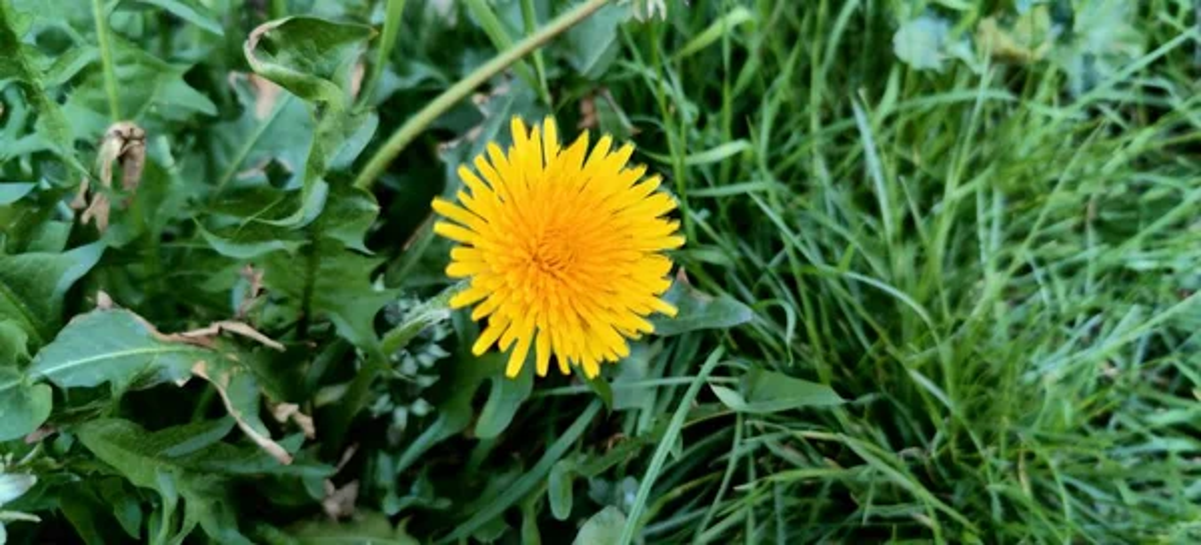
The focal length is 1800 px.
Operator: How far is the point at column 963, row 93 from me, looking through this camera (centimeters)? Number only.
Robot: 39.5
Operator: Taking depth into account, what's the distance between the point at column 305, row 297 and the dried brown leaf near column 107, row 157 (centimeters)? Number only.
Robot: 4.4
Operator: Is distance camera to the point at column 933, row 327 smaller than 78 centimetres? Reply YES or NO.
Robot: YES
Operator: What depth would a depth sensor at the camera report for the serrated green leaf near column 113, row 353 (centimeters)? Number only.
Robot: 30.5
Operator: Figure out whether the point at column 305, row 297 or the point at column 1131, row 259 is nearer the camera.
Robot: point at column 305, row 297
